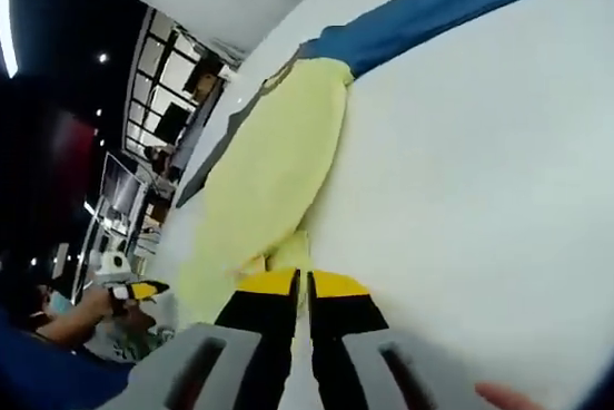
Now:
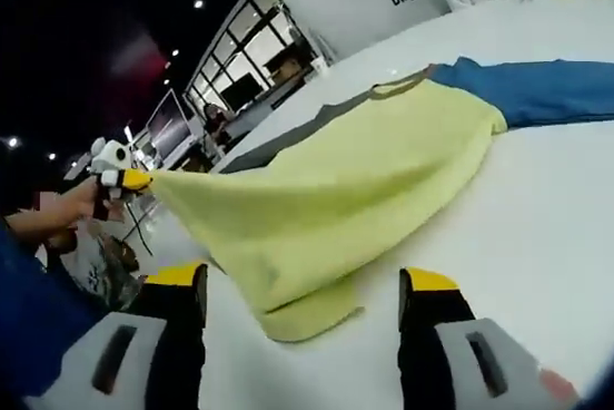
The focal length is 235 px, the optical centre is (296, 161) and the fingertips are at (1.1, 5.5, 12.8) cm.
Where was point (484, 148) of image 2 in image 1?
[343, 104]
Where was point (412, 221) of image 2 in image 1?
[309, 196]
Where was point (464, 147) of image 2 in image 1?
[331, 110]
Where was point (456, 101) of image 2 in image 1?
[320, 70]
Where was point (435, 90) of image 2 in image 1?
[305, 67]
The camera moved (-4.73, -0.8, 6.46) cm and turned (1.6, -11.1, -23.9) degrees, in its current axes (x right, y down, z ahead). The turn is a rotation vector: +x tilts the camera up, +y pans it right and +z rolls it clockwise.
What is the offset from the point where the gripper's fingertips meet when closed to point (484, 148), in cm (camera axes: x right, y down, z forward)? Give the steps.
Match in image 1: (343, 104)
Lens distortion: too large to triangulate
Estimated depth ≈ 13.7 cm
Right of the camera ≈ 14.3 cm
Down from the camera ≈ -1.0 cm
From the fingertips = (right, down, depth) − fingertips = (14.3, -1.0, 13.7) − (1.1, 5.5, 12.8) = (13.2, -6.5, 0.9) cm
If I closed now, would that point be between the fingertips? no
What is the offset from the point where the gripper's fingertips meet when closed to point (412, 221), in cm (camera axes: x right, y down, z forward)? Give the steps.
Match in image 1: (309, 196)
Lens distortion: too large to triangulate
Estimated depth ≈ 14.1 cm
Right of the camera ≈ 7.8 cm
Down from the camera ≈ 4.0 cm
From the fingertips = (right, down, depth) − fingertips = (7.8, 4.0, 14.1) − (1.1, 5.5, 12.8) = (6.7, -1.5, 1.3) cm
If I closed now, would that point be between the fingertips? no
